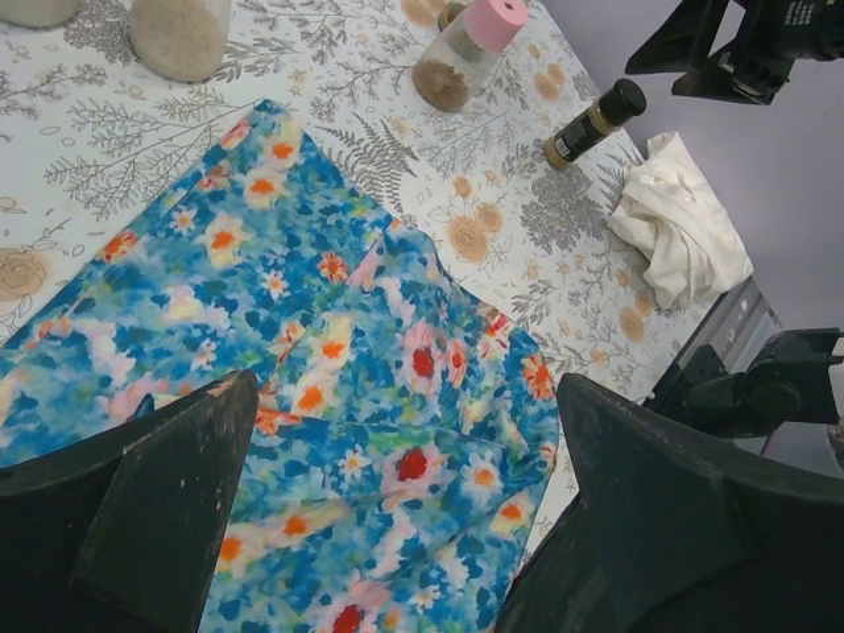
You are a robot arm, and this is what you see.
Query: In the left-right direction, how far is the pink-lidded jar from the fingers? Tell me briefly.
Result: Close to 1.5 inches to the right.
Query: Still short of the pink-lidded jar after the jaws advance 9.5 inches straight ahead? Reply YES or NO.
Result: YES
